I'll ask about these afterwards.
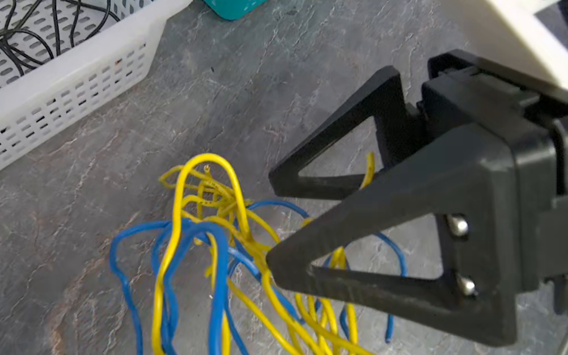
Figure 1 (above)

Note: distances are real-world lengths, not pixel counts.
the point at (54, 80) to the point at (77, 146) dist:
4.3 inches
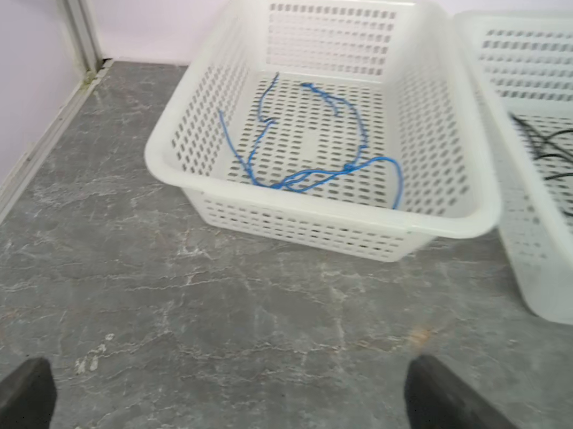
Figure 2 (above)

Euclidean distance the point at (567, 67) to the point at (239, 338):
19.6 inches
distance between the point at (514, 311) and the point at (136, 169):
15.3 inches
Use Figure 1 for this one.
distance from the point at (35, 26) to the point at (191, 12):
5.5 inches
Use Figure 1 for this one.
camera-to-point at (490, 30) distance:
5.3 inches
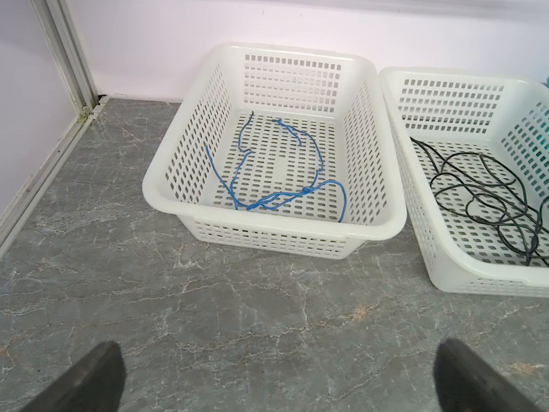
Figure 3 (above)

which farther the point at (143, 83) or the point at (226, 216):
the point at (143, 83)
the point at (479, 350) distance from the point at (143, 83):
25.3 inches
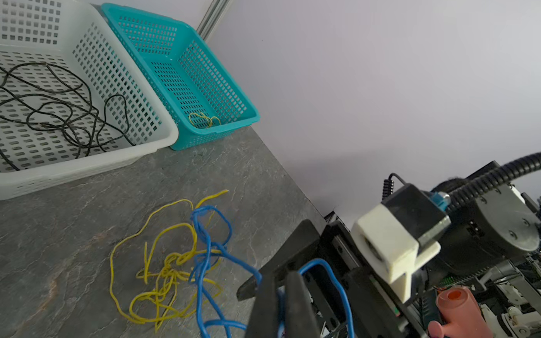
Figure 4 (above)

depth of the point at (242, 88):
35.2 inches
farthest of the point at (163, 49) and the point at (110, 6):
the point at (163, 49)
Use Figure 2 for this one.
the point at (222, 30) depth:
16.0 inches
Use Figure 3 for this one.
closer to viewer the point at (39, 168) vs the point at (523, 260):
the point at (523, 260)
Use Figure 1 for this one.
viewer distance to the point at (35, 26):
12.2 inches
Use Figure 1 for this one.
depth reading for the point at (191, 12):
14.5 inches
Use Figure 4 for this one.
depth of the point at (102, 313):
14.0 inches
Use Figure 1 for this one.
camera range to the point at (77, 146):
11.4 inches
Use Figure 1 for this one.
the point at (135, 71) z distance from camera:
11.4 inches
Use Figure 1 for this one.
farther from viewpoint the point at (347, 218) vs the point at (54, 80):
the point at (54, 80)
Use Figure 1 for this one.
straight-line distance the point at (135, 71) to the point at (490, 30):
9.5 inches
